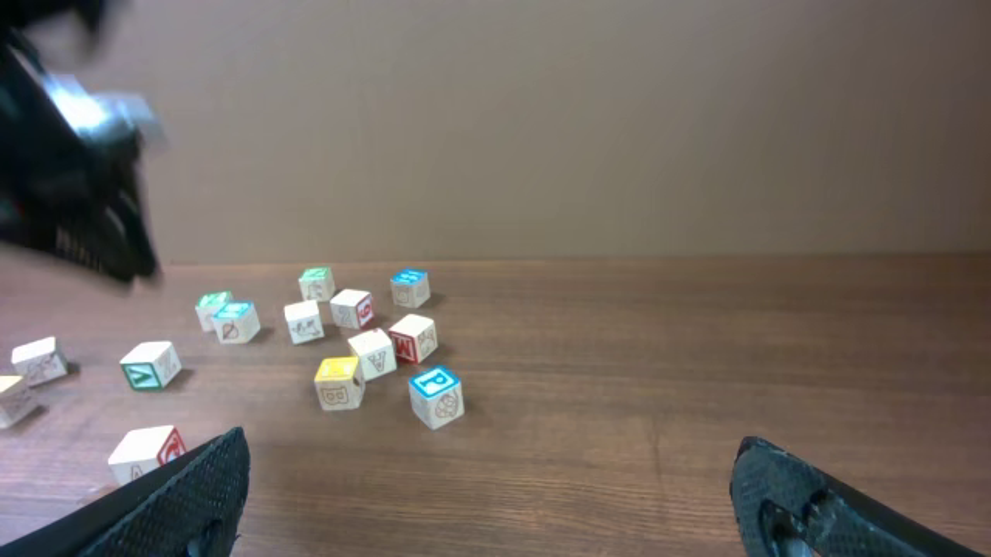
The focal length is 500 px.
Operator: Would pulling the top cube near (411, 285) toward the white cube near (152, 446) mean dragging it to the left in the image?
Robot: yes
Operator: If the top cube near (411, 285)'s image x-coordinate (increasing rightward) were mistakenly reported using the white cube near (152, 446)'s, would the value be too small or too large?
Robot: too small
